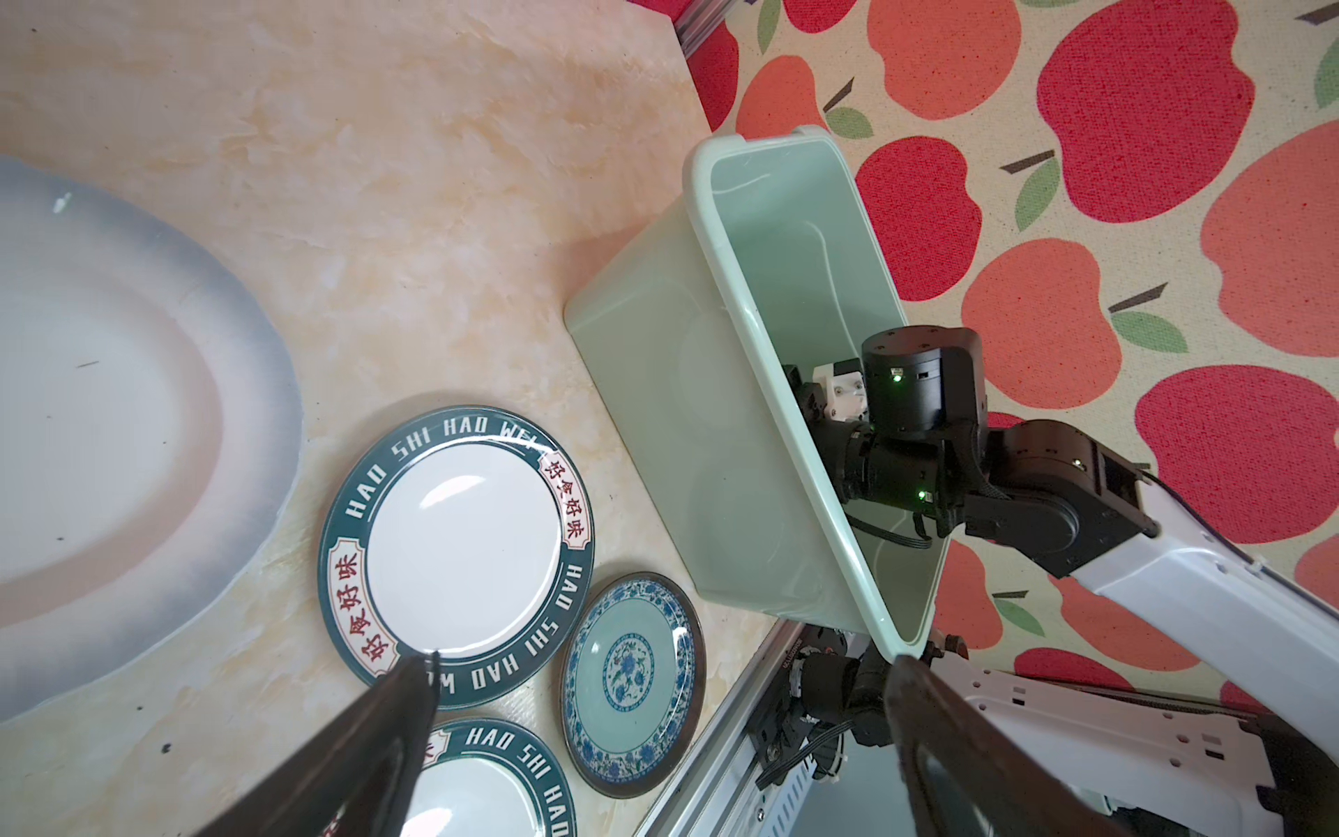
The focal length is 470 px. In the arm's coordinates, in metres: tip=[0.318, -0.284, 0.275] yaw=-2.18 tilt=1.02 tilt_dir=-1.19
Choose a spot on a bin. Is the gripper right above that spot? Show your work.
Bin: at (651, 405)
Spot straight below the gripper: (370, 612)
Error right in the image ≈ 0.168 m
Error up in the image ≈ 0.145 m
Image right, in the arm's axes = (cos(yaw), sin(yaw)) = (cos(-2.18), sin(-2.18)) = (-0.572, -0.820)
Image up, in the arm's axes = (-sin(yaw), cos(yaw)) = (0.820, -0.572)
Move = error right · image right + error up · image up = 0.168 · (-0.572, -0.820) + 0.145 · (0.820, -0.572) = (0.023, -0.221) m
Goal = tip + move = (0.318, -0.284) + (0.023, -0.221) = (0.341, -0.505) m
Length of the move = √(0.023² + (-0.221)²) = 0.222 m
Lined up (within 0.02 m)? 0.222 ≥ 0.02, so no
